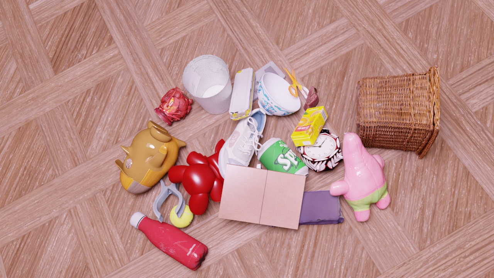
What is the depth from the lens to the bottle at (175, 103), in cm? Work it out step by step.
Edge pixels: (184, 92), (161, 119)
Actual span across the view ≈ 10.8 cm
Span in pixels = √((184 - 161)² + (119 - 92)²) = 35 px
Focal length ≈ 350 px
Distance from the camera = focal length · actual span / span in pixels = 350 · 10.8 / 35 = 108.0 cm
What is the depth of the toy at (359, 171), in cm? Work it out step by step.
Edge pixels: (357, 134), (358, 221)
Actual span across the view ≈ 22.7 cm
Span in pixels = √((358 - 357)² + (221 - 134)²) = 87 px
Distance from the camera = focal length · actual span / span in pixels = 350 · 22.7 / 87 = 91.3 cm
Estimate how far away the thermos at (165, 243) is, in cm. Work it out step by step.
Edge pixels: (132, 215), (203, 261)
Actual span across the view ≈ 23.4 cm
Span in pixels = √((203 - 132)² + (261 - 215)²) = 85 px
Distance from the camera = focal length · actual span / span in pixels = 350 · 23.4 / 85 = 96.4 cm
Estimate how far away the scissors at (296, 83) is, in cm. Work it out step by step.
Edge pixels: (284, 67), (306, 98)
Actual span across the view ≈ 11.6 cm
Span in pixels = √((306 - 284)² + (98 - 67)²) = 38 px
Distance from the camera = focal length · actual span / span in pixels = 350 · 11.6 / 38 = 106.8 cm
